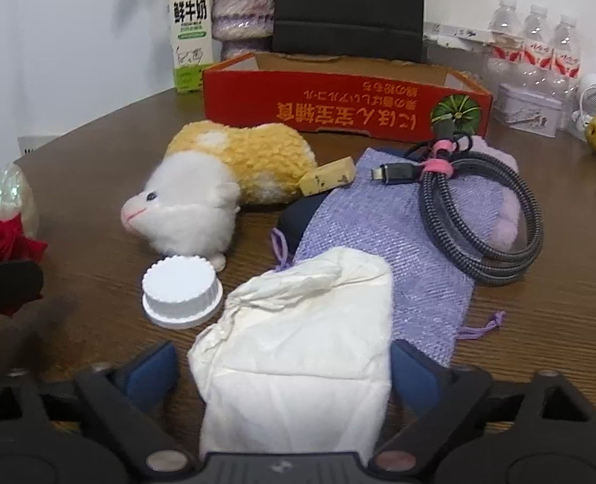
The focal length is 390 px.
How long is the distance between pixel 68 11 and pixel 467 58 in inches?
38.95

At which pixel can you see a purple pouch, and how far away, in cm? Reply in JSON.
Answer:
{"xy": [382, 227], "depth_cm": 20.5}

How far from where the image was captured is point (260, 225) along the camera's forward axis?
25.4cm

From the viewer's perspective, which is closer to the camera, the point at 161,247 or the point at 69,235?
the point at 161,247

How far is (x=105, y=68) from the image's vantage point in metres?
0.862

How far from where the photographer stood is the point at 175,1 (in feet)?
1.860

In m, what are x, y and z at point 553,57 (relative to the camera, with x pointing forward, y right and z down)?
(0.538, 0.467, -0.338)

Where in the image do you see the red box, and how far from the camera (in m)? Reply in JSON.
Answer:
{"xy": [345, 100], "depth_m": 0.405}

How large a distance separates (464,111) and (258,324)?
0.352 m

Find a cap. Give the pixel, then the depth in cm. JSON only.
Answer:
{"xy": [182, 291], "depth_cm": 17.7}

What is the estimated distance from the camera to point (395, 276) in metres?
0.187

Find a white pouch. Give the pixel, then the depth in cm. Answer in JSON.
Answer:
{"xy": [304, 348], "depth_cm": 15.0}

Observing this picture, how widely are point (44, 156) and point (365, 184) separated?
15.55 inches

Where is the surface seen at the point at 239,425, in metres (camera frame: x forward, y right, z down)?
(0.127, -0.021, 0.065)

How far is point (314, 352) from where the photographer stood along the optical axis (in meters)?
0.148

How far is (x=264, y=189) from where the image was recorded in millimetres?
252

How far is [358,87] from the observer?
0.394 meters

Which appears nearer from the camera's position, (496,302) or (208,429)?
(208,429)

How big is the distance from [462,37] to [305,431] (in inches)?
24.18

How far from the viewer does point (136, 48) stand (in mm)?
810

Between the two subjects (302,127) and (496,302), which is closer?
(496,302)
